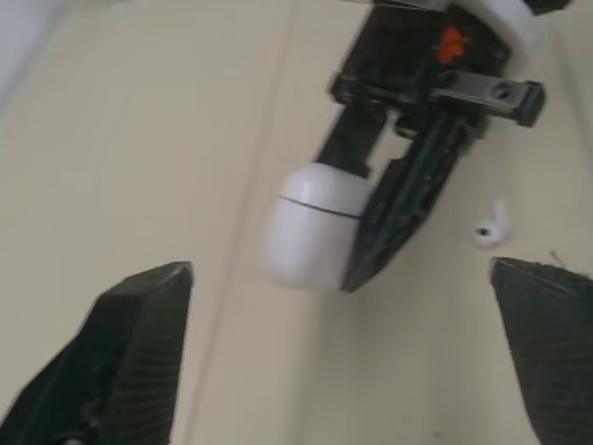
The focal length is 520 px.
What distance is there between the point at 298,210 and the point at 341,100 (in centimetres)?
5.7

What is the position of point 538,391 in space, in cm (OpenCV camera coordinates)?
(4.1, 2.9, 8.5)

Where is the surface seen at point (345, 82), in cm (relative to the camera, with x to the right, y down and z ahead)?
(2.0, -5.8, 21.2)

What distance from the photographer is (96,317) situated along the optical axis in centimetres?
7.3

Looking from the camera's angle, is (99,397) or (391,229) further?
(391,229)

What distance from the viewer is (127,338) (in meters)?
0.068

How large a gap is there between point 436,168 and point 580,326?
12.9 centimetres

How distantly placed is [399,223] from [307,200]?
0.118 feet

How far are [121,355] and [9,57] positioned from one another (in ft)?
2.466

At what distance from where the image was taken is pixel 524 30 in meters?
0.193

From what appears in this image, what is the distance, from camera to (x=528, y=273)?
8.9 cm

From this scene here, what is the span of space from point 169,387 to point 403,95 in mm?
148

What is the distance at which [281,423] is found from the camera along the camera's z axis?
0.274 meters

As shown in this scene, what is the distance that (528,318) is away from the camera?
0.089 metres

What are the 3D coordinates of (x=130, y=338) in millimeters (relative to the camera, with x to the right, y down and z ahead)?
(-22, 15, 68)

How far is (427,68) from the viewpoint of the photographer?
0.622ft

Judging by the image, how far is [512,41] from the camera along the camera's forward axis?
7.70 inches

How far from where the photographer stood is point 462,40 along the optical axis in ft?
0.626

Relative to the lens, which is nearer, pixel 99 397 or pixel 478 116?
pixel 99 397

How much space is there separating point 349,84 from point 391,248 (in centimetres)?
6.9
